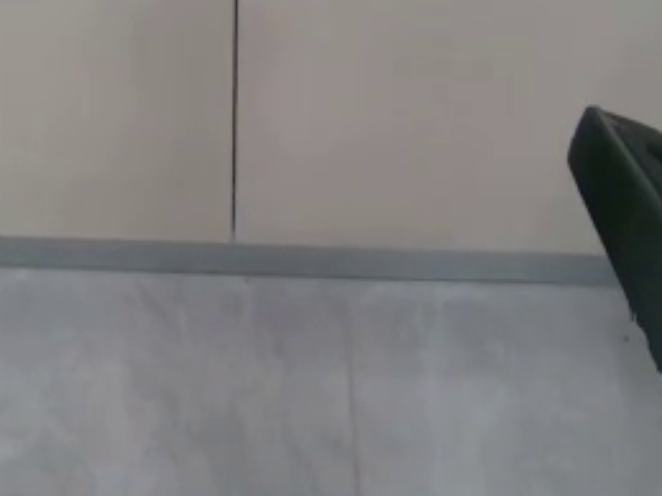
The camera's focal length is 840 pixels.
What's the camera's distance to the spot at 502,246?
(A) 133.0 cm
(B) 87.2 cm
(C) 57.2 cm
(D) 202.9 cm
(B)

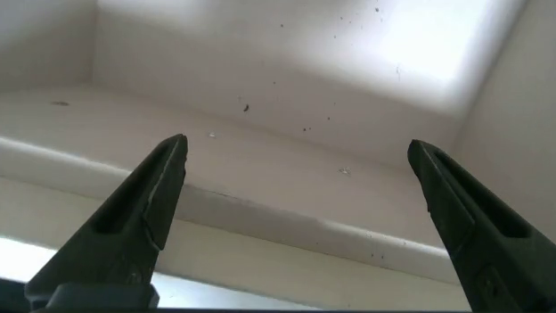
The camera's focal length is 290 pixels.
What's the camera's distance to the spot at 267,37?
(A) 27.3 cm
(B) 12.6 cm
(A)

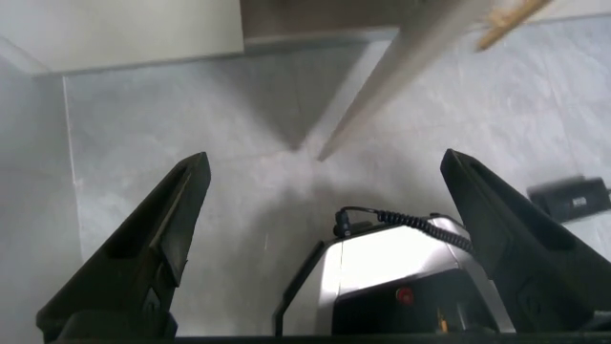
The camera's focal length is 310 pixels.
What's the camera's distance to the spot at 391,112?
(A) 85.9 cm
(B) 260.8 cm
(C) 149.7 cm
(A)

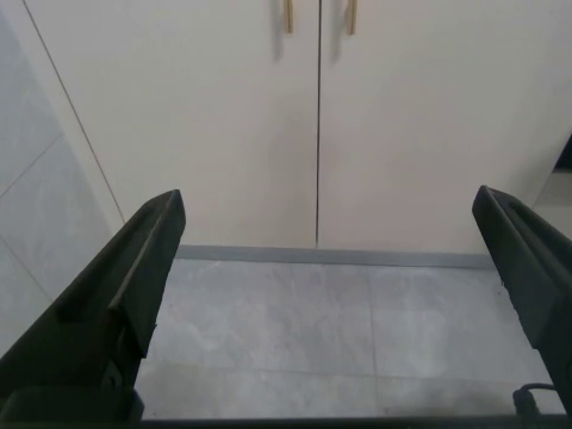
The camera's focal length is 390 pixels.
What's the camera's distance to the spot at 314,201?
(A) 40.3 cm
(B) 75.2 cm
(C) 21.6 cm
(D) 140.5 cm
(B)

